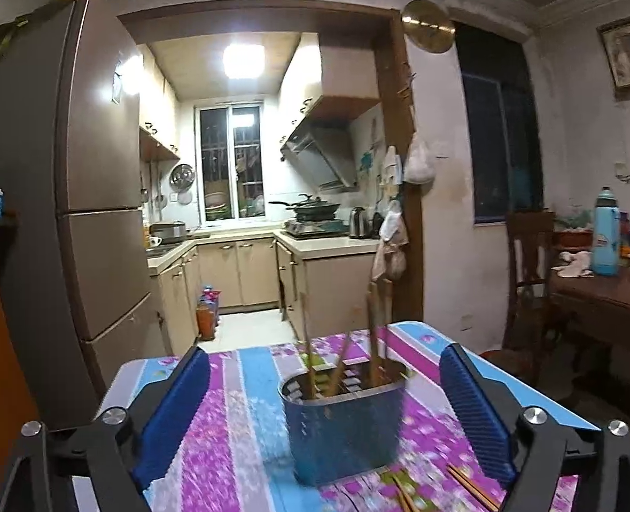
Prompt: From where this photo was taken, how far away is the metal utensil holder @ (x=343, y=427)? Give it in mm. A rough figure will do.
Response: It's 326 mm away.

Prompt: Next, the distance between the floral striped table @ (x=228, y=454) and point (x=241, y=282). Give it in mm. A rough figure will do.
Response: It's about 2860 mm.

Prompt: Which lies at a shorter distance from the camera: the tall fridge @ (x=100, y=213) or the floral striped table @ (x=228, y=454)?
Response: Going with the floral striped table.

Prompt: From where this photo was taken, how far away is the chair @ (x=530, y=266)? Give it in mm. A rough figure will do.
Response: 1765 mm or so.

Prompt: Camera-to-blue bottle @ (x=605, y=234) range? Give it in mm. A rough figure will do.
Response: The depth is 914 mm.

